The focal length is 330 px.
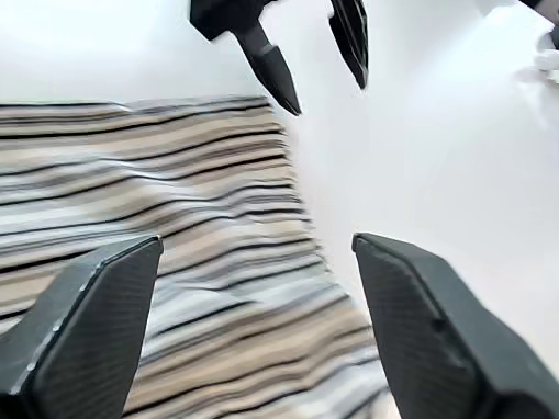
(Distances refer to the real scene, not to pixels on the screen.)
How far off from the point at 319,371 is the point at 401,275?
142 millimetres

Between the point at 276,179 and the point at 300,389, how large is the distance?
0.137m

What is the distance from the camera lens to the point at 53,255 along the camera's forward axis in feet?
0.514

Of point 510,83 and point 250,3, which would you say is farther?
point 510,83

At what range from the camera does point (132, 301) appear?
0.080 m

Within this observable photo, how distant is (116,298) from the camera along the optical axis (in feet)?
0.235

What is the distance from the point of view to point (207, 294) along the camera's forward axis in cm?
18.2

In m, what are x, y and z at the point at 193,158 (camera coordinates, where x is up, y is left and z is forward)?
(0.034, 0.057, 0.220)

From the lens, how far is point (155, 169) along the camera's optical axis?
20.3 centimetres

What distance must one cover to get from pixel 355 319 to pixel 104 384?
179mm

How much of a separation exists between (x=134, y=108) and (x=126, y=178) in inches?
2.21

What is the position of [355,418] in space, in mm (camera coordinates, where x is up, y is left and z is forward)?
(-120, -43, 189)

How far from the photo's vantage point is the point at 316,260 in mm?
227

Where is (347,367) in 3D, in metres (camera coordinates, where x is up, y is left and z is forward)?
(-0.096, -0.041, 0.201)

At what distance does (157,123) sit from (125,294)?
16.9cm

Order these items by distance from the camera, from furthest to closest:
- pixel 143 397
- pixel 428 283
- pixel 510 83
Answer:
pixel 510 83 > pixel 143 397 > pixel 428 283

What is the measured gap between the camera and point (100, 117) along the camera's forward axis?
203 mm

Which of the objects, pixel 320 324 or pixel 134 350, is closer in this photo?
pixel 134 350

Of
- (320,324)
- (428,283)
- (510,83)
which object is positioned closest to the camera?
(428,283)

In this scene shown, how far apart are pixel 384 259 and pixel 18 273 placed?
0.527 ft

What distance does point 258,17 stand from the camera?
0.741 ft

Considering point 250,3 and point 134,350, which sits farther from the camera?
point 250,3

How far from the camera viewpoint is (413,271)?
7.1cm
